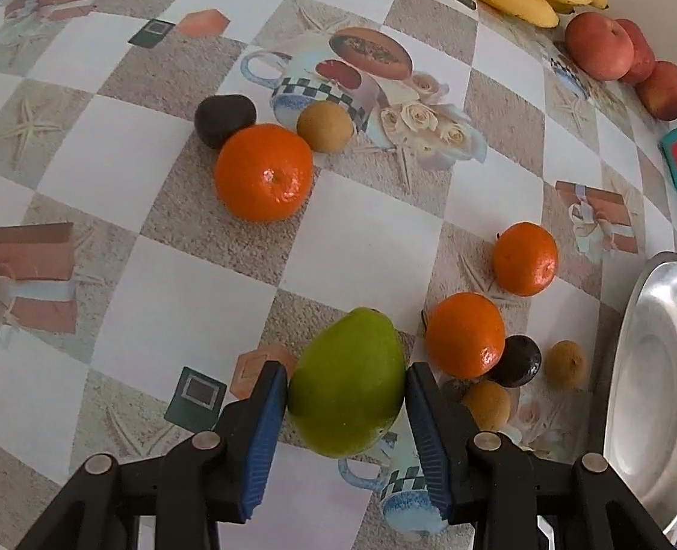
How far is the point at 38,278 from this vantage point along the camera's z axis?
0.127 metres

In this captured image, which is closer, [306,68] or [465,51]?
[306,68]

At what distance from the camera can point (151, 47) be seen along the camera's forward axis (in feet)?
0.530

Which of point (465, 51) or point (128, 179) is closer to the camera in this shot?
point (128, 179)

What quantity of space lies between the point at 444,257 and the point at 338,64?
0.124 meters

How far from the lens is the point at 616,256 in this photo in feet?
0.713

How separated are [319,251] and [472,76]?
165 mm

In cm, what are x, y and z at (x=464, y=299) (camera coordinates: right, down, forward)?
(5.2, 1.0, 14.8)

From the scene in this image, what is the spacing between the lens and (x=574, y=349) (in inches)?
6.56

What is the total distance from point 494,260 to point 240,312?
0.123 meters

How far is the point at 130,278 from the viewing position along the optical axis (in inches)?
5.49

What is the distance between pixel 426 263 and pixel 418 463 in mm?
95

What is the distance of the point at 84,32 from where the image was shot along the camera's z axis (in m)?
0.152

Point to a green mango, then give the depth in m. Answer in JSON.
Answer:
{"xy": [349, 381], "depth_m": 0.108}

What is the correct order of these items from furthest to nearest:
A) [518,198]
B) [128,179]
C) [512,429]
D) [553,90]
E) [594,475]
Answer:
[553,90] > [518,198] > [512,429] > [128,179] > [594,475]

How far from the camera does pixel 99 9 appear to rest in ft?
0.514

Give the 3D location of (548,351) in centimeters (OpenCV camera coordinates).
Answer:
(12.1, 4.4, 18.5)

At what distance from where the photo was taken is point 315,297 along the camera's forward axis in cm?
15.8
